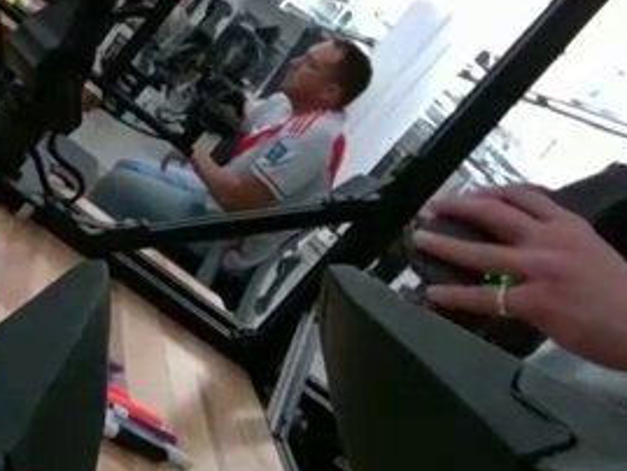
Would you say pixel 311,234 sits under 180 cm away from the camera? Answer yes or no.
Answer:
yes
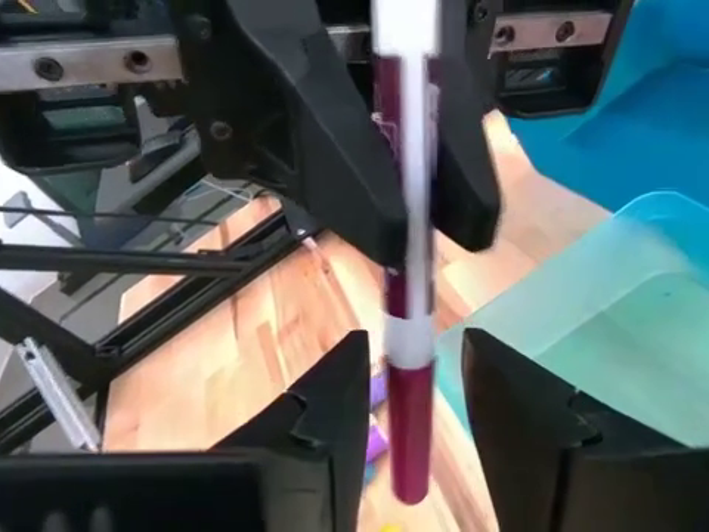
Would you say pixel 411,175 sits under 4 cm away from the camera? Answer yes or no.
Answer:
no
